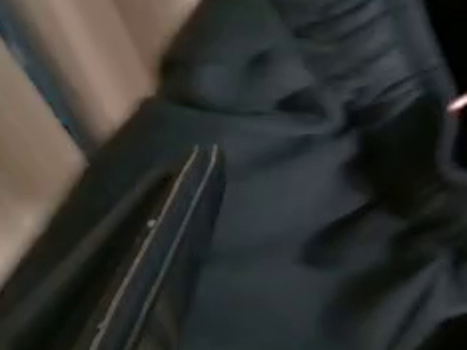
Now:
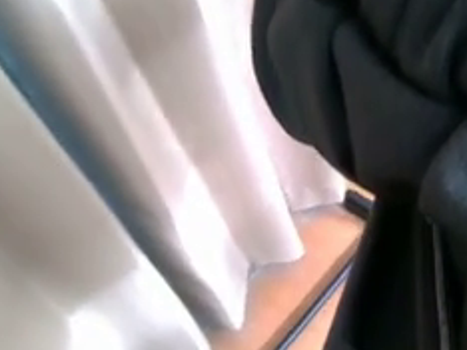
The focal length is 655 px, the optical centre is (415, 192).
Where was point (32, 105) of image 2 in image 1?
out of view
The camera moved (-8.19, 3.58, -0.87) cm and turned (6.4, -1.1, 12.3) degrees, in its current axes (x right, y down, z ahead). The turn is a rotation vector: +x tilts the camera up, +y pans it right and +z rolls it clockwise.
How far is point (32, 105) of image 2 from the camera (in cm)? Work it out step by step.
Match in image 1: out of view, so can't triangulate
Estimated depth ≈ 72.1 cm
